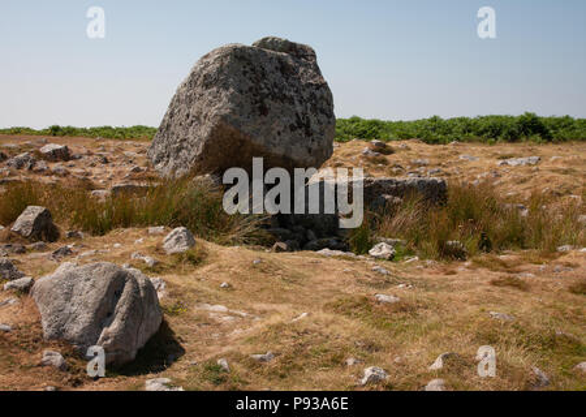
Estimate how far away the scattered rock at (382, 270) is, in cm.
550.6
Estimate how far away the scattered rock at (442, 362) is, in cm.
310.0
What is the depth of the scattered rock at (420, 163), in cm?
1182.8
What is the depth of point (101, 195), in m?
7.391
